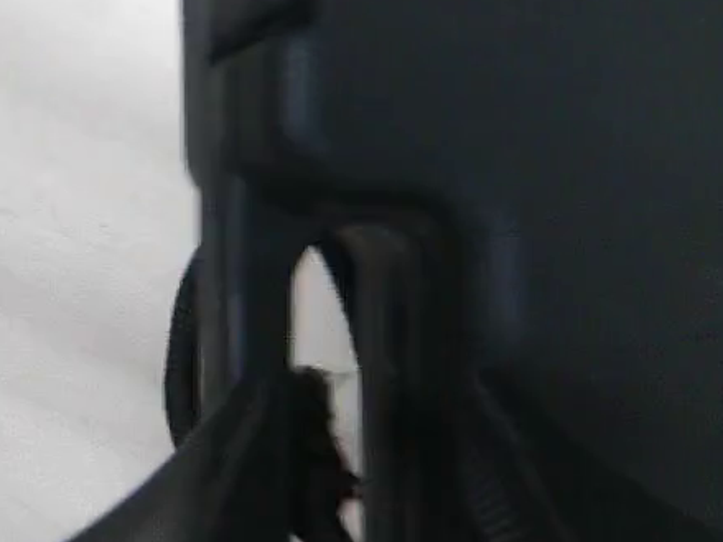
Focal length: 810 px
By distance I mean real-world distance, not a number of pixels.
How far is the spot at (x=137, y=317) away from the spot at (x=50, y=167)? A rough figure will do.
The distance is about 7 cm.
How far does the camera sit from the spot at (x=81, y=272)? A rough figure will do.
It's 32 cm away.
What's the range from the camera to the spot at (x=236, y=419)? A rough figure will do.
It's 10 cm away.
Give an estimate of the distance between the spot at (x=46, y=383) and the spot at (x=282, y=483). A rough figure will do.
~24 cm
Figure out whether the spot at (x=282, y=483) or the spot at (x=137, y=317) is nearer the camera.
Going with the spot at (x=282, y=483).
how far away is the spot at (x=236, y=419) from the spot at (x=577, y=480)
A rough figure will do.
4 cm
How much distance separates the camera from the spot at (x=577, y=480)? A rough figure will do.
Looks like 8 cm.
